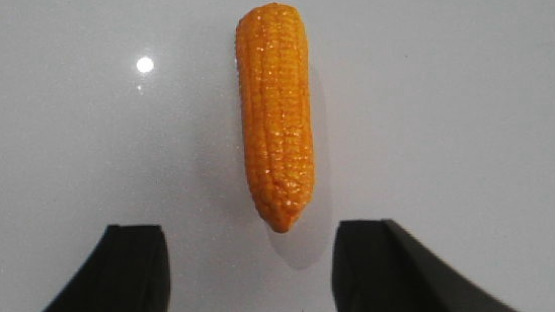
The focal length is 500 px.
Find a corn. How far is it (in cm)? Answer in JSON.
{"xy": [269, 34], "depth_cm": 28.5}
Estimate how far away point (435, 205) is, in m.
0.29
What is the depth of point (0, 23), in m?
0.35
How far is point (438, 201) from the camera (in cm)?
28.9
